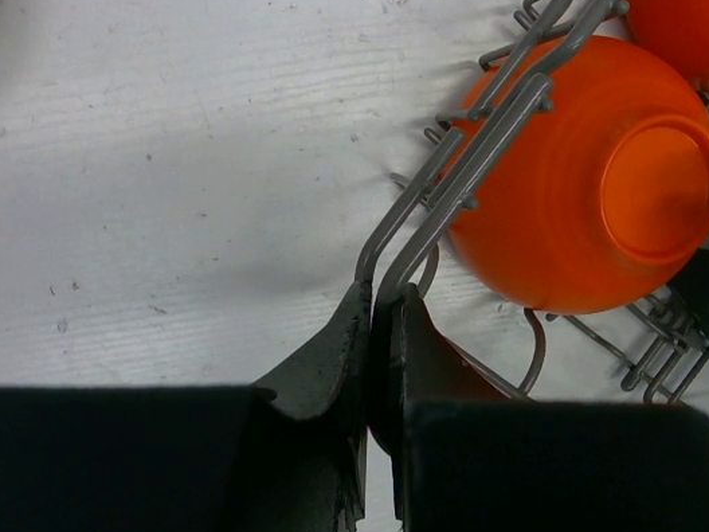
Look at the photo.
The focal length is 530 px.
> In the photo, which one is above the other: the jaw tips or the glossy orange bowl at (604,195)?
the glossy orange bowl at (604,195)
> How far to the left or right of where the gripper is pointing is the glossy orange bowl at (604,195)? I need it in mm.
66 right
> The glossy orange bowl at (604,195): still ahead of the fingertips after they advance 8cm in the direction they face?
no
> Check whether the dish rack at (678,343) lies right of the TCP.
yes
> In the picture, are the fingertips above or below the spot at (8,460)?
above
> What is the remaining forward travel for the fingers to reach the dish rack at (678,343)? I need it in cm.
4.6
